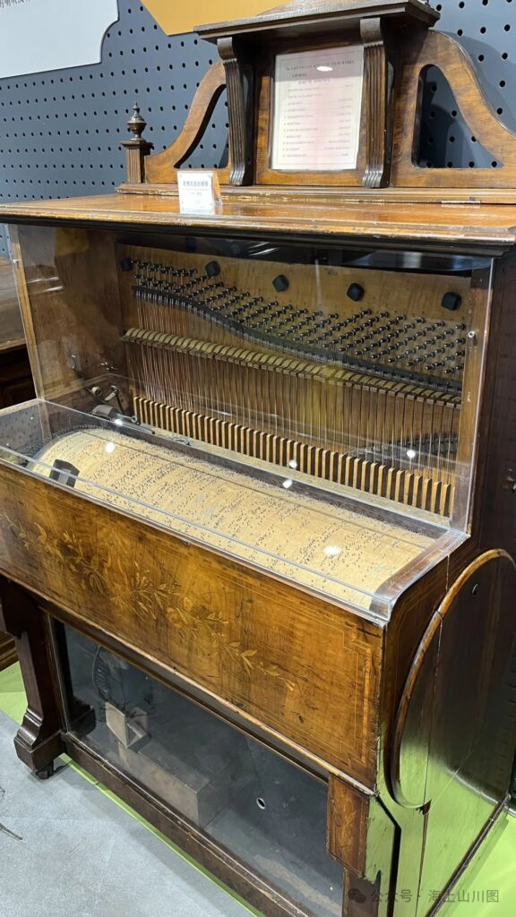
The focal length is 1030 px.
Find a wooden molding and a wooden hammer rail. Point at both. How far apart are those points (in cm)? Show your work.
Wooden molding: at (374, 103), depth: about 214.2 cm
Wooden hammer rail: at (281, 364), depth: about 233.5 cm
Offset across the image: about 55.5 cm
Depth offset = 233.5 - 214.2 = 19.3 cm
Straight-line distance = sqrt(offset across the image^2 + depth offset^2) = sqrt(55.5^2 + 19.3^2) = 58.8 cm
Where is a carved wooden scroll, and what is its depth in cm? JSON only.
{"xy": [235, 111], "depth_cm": 235.9}
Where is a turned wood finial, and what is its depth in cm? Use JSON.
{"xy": [136, 148], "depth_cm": 264.9}
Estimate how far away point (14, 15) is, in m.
3.31
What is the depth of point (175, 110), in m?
2.90
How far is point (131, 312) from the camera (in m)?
2.64
